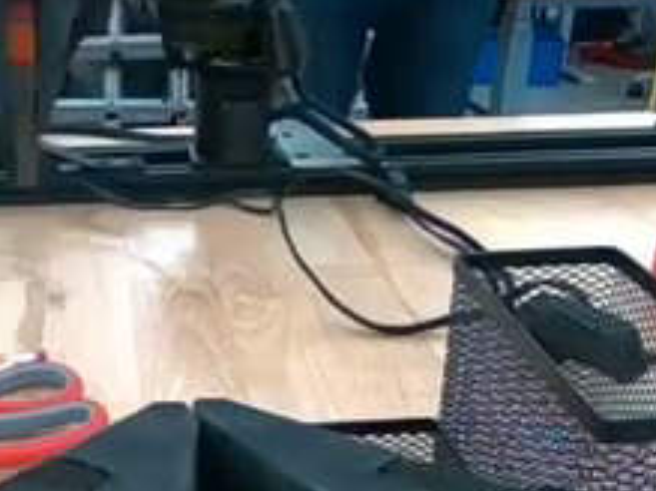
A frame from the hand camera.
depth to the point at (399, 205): 0.64 metres
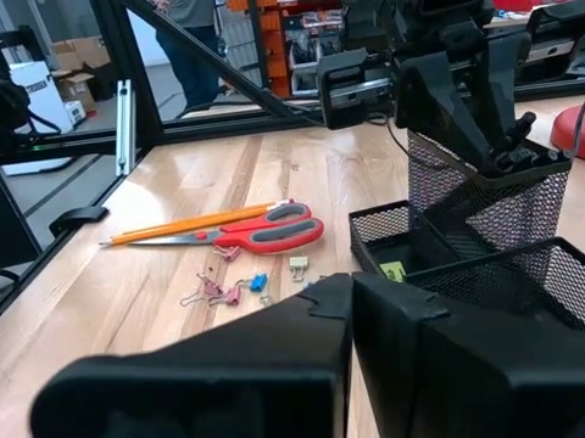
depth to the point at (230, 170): 0.52 metres
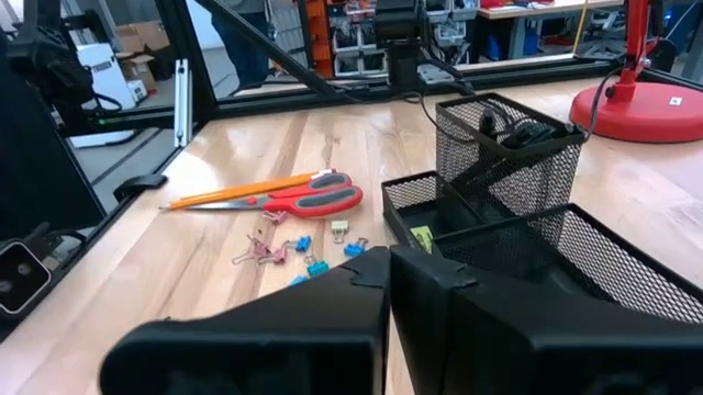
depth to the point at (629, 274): 0.20 metres
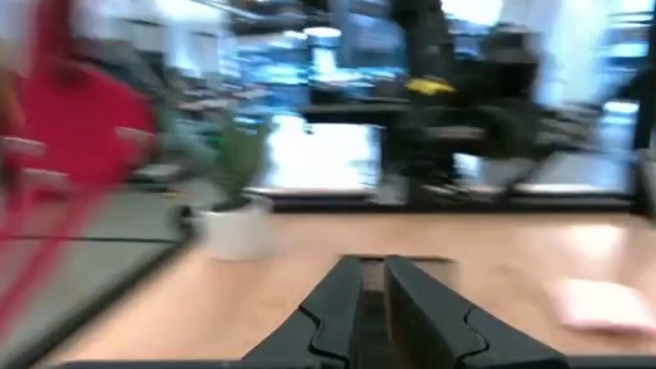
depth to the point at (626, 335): 0.37 metres
